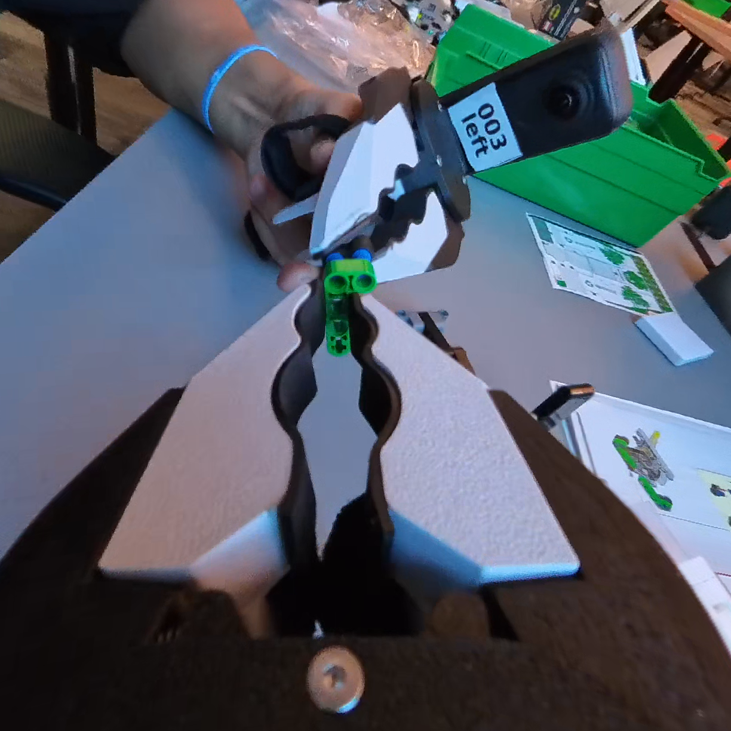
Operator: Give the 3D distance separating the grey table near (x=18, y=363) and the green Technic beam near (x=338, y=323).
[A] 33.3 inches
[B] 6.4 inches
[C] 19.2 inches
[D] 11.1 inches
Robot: [B]
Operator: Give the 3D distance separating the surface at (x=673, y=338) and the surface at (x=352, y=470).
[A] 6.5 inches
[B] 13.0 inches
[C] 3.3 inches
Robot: [B]
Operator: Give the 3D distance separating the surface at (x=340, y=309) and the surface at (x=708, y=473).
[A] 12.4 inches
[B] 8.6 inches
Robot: [A]
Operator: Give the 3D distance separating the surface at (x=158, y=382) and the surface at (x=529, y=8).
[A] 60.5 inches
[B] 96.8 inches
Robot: [A]
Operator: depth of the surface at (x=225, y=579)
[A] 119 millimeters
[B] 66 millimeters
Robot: [B]
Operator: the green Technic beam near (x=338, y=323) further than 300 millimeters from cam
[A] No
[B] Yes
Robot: [A]
